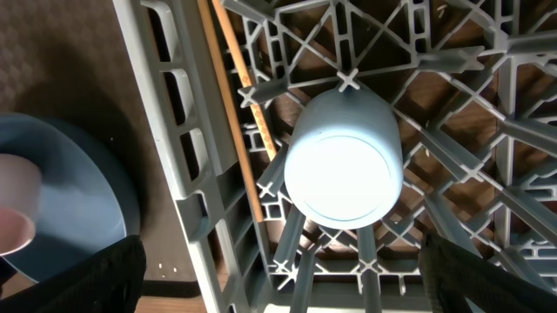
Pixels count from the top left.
Is the upturned light-blue cup sitting left or right of the fingertips? Use a full sentence. Aligning the TCP with the upturned light-blue cup requires a shift to the right.
How much farther forward along the approach axis is the upturned light-blue cup than the fingertips? Give it in millimeters. Roughly is fine. Use a full sentence. The forward offset of the upturned light-blue cup from the gripper's fingertips along the gripper's axis is 47 mm.
How much should the hand move up or down, in its own frame, to line up with the upturned light-blue cup? Give it in millimeters. Roughly is fine. Use a full sentence. On the wrist cam picture, the upturned light-blue cup is away from where the fingers aim, vertically, by 16 mm up.
